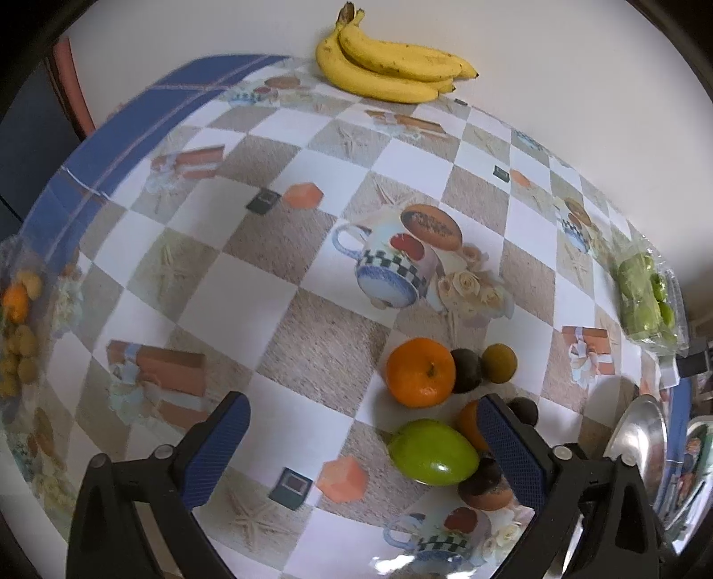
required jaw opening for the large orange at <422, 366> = 1.5 inches.
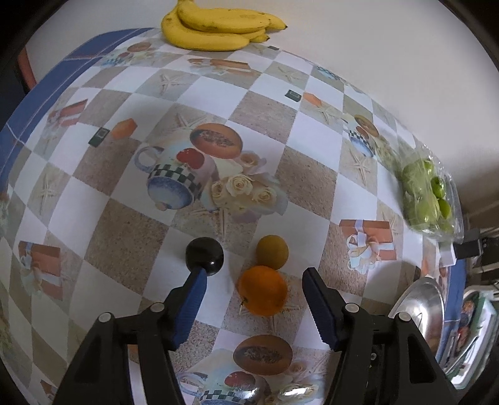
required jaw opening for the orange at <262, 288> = 1.2 inches.
